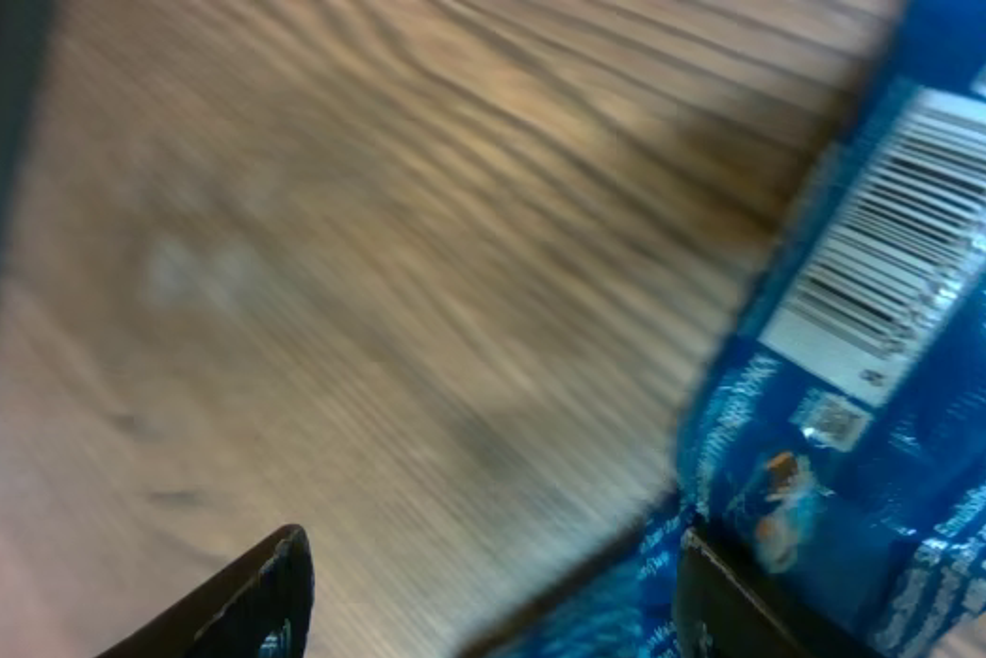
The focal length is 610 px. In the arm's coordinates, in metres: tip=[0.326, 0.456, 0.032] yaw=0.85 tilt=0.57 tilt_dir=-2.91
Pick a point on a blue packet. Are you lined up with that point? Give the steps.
Blue packet: pixel (887, 445)
Spot straight below the gripper: (577, 483)
Gap right in the picture: about 0.052 m
Gap up in the picture: about 0.022 m
Picture right, in the arm's axes = (cos(yaw), sin(yaw)) = (cos(0.85), sin(0.85)) = (0.660, 0.751)
Picture up, in the arm's axes = (-sin(yaw), cos(yaw)) = (-0.751, 0.660)
Move = gap right * picture right + gap up * picture up = 0.052 * (0.660, 0.751) + 0.022 * (-0.751, 0.660) = (0.018, 0.054) m
Target = tip + move = (0.326, 0.456) + (0.018, 0.054) = (0.344, 0.510) m
Length of the move = sqrt(0.018^2 + 0.054^2) = 0.057 m
Lined up (within 0.02 m)? 0.057 >= 0.02, so no
